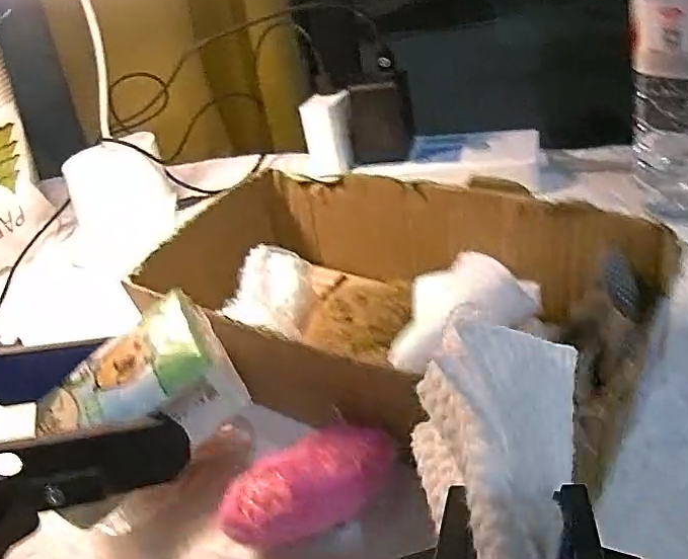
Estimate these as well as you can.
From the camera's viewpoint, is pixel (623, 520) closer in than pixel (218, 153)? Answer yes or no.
yes
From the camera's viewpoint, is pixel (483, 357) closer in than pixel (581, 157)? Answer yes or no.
yes
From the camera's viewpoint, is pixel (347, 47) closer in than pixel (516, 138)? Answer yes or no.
no
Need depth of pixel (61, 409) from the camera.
17.1 cm
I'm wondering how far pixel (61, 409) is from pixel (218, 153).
61.1 cm
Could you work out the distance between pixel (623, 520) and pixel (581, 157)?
34.7 cm
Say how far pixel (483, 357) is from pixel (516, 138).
39.5 cm
